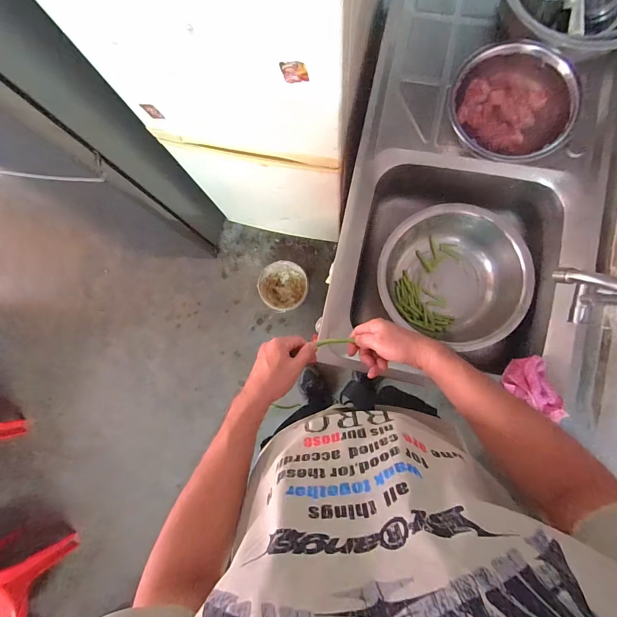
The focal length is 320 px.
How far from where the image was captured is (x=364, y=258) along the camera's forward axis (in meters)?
0.876

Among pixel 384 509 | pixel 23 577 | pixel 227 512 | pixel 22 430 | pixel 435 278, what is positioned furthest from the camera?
pixel 22 430

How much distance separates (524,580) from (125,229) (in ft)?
5.827

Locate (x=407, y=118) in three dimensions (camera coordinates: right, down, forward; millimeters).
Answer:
(224, -429, 724)

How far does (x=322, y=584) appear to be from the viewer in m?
0.212

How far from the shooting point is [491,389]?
39.9 cm

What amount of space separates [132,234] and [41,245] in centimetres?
51.5

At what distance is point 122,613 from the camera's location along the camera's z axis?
0.991 ft

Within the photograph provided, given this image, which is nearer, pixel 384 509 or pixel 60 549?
pixel 384 509

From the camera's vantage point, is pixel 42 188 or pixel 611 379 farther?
pixel 42 188

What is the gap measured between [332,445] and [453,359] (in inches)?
7.77

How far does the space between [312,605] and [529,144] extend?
0.816 metres

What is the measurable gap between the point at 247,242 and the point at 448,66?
1.082 m

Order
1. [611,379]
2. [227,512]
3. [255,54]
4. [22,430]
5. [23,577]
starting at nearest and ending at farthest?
[227,512]
[255,54]
[611,379]
[23,577]
[22,430]

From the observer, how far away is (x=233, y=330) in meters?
1.575

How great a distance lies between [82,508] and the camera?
1772 mm

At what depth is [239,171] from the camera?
45.81 inches

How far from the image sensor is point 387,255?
774 millimetres

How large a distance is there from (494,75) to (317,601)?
0.923m

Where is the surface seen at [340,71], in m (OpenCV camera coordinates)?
(0.051, -0.381, 0.516)

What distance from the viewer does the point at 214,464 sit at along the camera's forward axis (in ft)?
1.345

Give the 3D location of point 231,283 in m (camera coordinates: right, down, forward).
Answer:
(-0.379, -0.123, 1.570)

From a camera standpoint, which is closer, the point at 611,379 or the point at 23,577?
the point at 611,379
